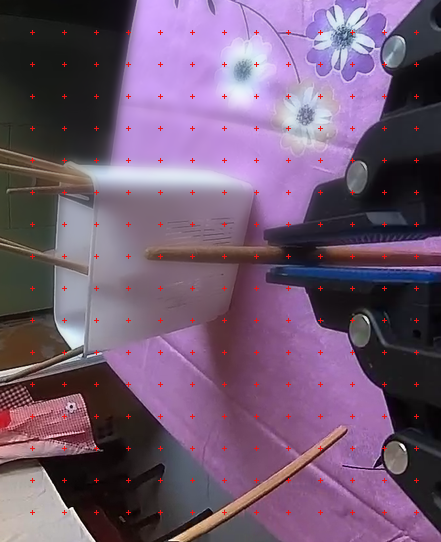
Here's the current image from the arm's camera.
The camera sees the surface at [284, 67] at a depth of 0.310 m.
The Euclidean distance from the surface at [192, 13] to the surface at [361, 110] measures 0.237 m.
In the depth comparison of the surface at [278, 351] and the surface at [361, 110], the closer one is the surface at [361, 110].
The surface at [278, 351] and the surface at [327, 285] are 0.274 m apart.
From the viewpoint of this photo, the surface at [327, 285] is 0.097 m away.
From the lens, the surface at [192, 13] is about 0.379 m away.
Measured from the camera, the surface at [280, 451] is 0.369 m away.
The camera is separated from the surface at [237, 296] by 0.390 m.
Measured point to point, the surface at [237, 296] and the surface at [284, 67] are 0.216 m apart.
